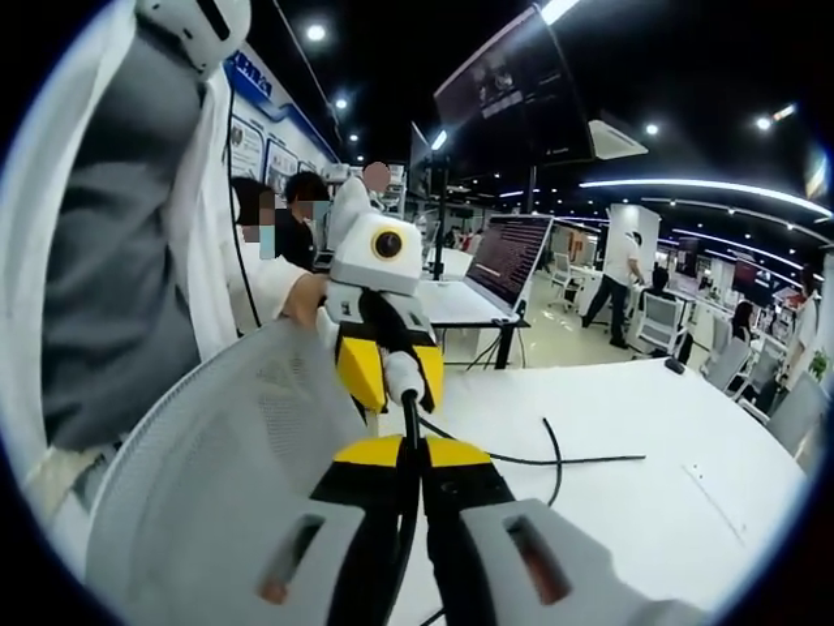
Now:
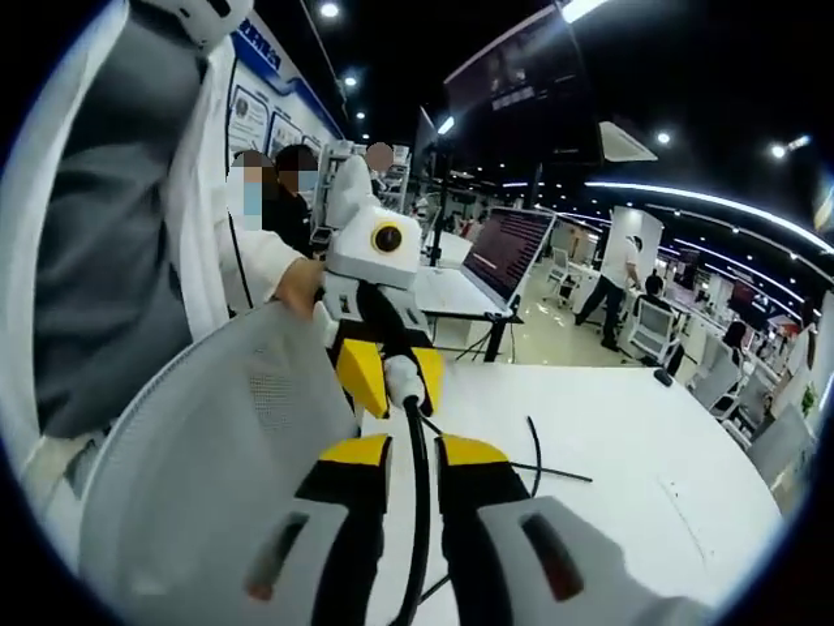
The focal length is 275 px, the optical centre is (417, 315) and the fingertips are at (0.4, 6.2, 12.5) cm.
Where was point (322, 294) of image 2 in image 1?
[324, 300]
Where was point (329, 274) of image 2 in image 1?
[331, 282]
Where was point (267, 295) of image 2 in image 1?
[275, 313]
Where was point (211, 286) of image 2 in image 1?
[219, 306]
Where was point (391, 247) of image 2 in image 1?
[392, 252]
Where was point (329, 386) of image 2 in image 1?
[339, 399]
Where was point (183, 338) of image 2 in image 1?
[192, 357]
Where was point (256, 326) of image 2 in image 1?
[264, 343]
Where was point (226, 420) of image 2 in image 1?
[236, 433]
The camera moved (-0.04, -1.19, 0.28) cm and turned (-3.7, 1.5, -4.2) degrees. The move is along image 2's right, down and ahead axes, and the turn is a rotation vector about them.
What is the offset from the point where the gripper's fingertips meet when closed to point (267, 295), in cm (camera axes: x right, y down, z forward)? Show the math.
Match in image 1: (275, 313)
Lens distortion: too large to triangulate
Estimated depth ≈ 27.1 cm
Right of the camera ≈ -16.4 cm
Down from the camera ≈ -2.3 cm
From the fingertips = (right, down, depth) − fingertips = (-16.4, -2.3, 27.1) − (0.4, 6.2, 12.5) = (-16.8, -8.5, 14.6) cm
Between the fingers? no
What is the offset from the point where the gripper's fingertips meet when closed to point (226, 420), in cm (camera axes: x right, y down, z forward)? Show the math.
Match in image 1: (236, 433)
Lens distortion: too large to triangulate
Estimated depth ≈ 17.5 cm
Right of the camera ≈ -15.8 cm
Down from the camera ≈ 8.7 cm
From the fingertips = (right, down, depth) − fingertips = (-15.8, 8.7, 17.5) − (0.4, 6.2, 12.5) = (-16.2, 2.5, 5.0) cm
Between the fingers? no
